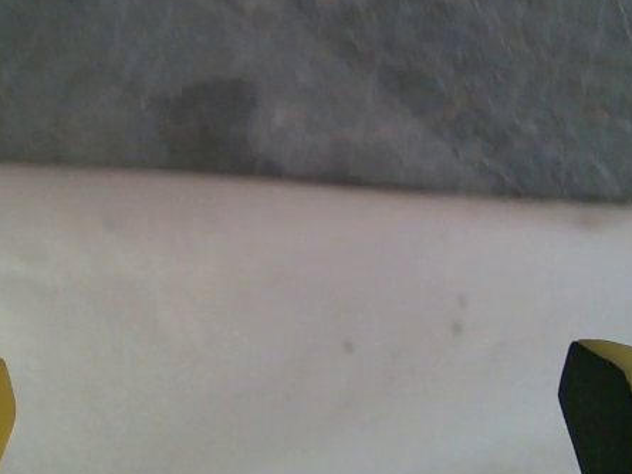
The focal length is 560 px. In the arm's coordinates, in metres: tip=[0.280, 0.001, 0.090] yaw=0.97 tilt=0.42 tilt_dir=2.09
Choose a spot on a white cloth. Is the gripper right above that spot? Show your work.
White cloth: at (213, 341)
Where the gripper would land: (236, 257)
Error right in the picture ≈ -0.009 m
Error up in the picture ≈ -0.026 m
Picture right, in the arm's axes = (cos(yaw), sin(yaw)) = (cos(0.97), sin(0.97)) = (0.565, 0.825)
Picture up, in the arm's axes = (-sin(yaw), cos(yaw)) = (-0.825, 0.565)
Move = error right * picture right + error up * picture up = -0.009 * (0.565, 0.825) + (-0.026) * (-0.825, 0.565) = (0.016, -0.022) m
Target = tip + move = (0.280, 0.001) + (0.016, -0.022) = (0.296, -0.021) m
Length of the move = sqrt(0.016^2 + (-0.022)^2) = 0.027 m
Lined up (within 0.02 m)? 0.027 >= 0.02, so no
